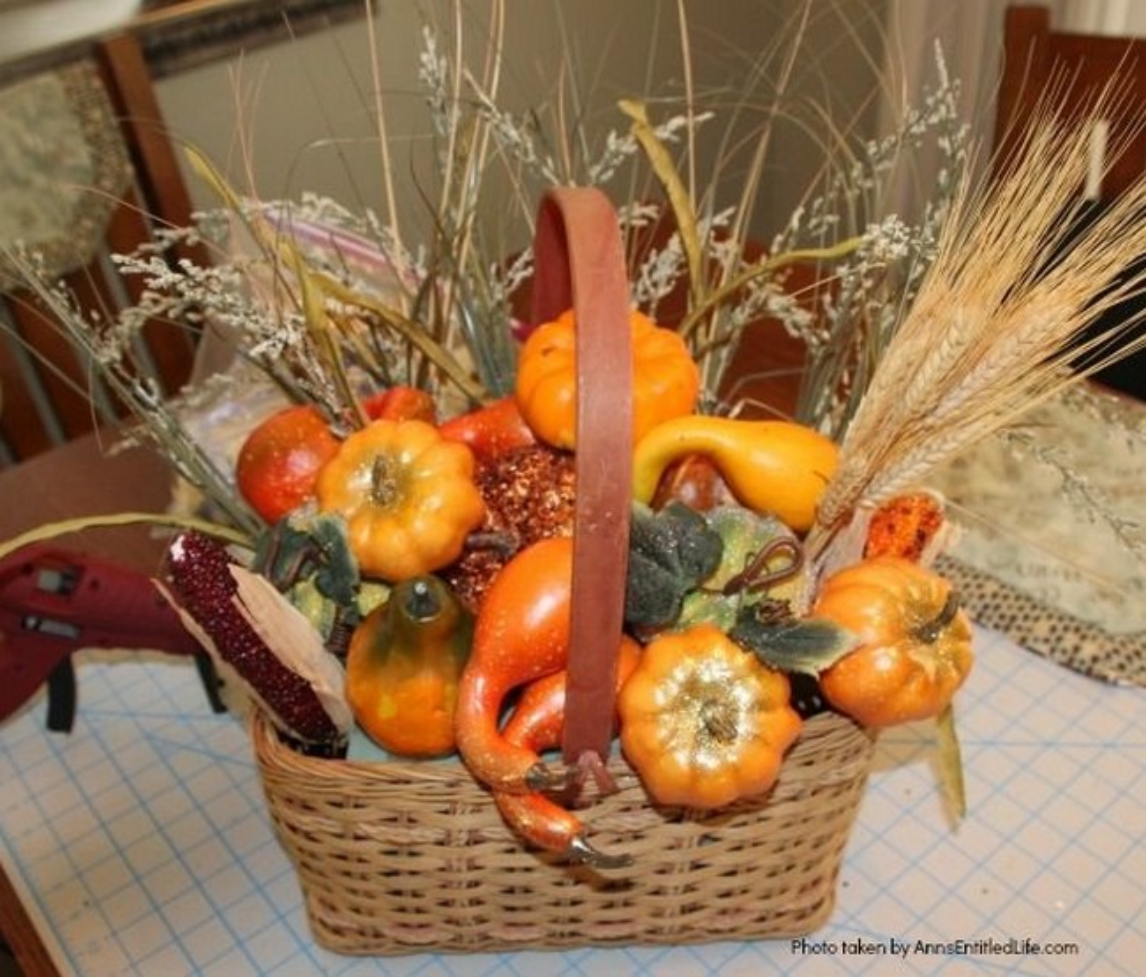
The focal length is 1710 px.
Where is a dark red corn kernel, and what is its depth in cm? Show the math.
Position in the image: (240, 637)
Edge pixels: (175, 540), (319, 741)
Size in pixels = √((319 - 175)² + (741 - 540)²) = 247 px
Actual size ≈ 12.1 cm
Distance = focal length × actual size / size in pixels = 1710 × 12.1 / 247 = 83.8 cm
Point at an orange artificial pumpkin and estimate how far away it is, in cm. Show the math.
Position in the image: (704, 720)
Edge pixels: (654, 639), (753, 796)
Size in pixels = √((753 - 654)² + (796 - 639)²) = 186 px
Actual size ≈ 8.4 cm
Distance = focal length × actual size / size in pixels = 1710 × 8.4 / 186 = 77.2 cm
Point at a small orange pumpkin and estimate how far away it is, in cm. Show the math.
Position in the image: (559, 378)
Edge pixels: (517, 385), (699, 372)
Size in pixels = √((699 - 517)² + (385 - 372)²) = 182 px
Actual size ≈ 9.3 cm
Distance = focal length × actual size / size in pixels = 1710 × 9.3 / 182 = 87.4 cm
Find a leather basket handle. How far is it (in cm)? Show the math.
Position in the image: (602, 447)
Edge pixels: (586, 187), (602, 753)
Size in pixels = √((602 - 586)² + (753 - 187)²) = 566 px
Actual size ≈ 24.4 cm
Distance = focal length × actual size / size in pixels = 1710 × 24.4 / 566 = 73.7 cm
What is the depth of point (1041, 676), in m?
1.056
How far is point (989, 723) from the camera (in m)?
1.028
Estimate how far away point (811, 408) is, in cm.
98.3
